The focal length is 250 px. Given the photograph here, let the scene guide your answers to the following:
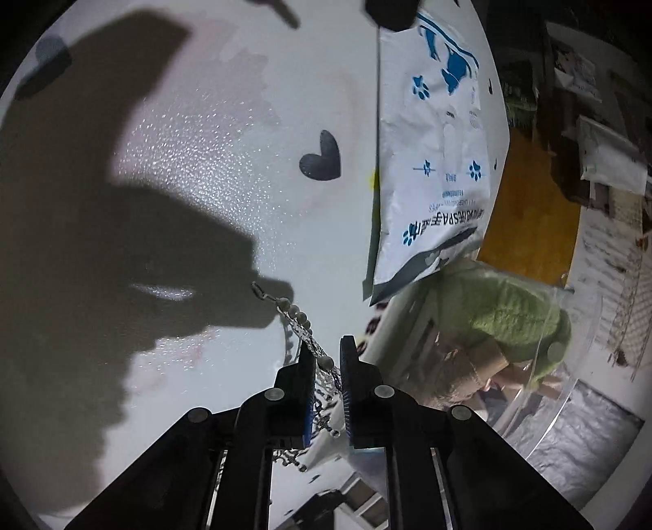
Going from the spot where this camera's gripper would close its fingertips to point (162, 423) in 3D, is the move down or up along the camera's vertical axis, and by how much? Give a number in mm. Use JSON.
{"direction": "down", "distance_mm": 49}

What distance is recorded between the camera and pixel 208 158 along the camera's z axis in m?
0.08

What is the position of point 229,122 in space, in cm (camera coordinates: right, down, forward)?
(-4.0, -6.4, 8.2)

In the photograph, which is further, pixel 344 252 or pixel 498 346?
pixel 498 346

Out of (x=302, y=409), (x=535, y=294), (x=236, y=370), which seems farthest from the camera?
(x=535, y=294)

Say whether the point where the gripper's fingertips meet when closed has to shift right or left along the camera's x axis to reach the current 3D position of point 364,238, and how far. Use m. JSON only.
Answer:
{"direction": "right", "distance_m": 0.024}

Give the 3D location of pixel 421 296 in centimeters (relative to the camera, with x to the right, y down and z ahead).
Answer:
(11.3, 1.9, 29.3)

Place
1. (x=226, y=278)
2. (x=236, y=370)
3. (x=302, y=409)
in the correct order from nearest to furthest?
(x=302, y=409), (x=226, y=278), (x=236, y=370)

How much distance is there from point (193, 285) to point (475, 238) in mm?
296

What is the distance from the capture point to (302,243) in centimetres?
13.7

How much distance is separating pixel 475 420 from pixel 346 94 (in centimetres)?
16.2

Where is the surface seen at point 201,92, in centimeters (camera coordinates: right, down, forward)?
(-4.9, -7.3, 6.8)

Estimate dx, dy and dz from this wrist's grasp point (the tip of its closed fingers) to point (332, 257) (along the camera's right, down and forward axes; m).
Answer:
(0.001, -0.051, 0.029)

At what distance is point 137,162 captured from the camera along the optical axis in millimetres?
64

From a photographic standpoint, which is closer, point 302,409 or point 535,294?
point 302,409

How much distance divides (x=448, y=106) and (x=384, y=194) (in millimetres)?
119

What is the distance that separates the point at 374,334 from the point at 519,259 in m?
0.99

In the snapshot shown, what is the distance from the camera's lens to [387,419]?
7.1 centimetres

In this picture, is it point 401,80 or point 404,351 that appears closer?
point 401,80

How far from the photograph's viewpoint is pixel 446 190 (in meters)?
0.20

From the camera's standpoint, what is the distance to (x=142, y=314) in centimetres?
8.6

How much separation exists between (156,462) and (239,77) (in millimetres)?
139

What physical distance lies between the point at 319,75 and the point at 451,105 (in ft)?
0.48

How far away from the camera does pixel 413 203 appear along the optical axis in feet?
0.56

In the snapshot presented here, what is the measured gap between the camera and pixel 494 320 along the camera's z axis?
216mm

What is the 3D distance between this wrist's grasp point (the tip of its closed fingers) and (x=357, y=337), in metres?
0.10

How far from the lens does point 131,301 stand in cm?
8.0
